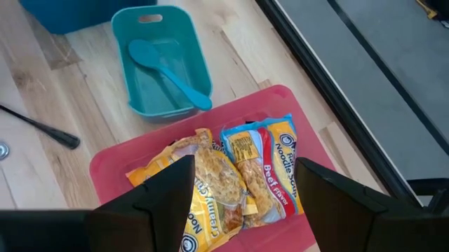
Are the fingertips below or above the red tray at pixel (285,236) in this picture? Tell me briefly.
In the picture, the fingertips are above the red tray at pixel (285,236).

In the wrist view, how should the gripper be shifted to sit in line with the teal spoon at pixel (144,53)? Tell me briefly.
13.1 cm left and 4.0 cm up should do it.

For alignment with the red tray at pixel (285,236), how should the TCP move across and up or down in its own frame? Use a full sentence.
It's 7.3 cm right and 19.4 cm down in the gripper's frame.

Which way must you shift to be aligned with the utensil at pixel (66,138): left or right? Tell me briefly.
For the utensil at pixel (66,138), it's left.

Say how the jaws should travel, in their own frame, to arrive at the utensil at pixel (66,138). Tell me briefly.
It's 21.2 cm left, 5.9 cm down and 16.7 cm forward.

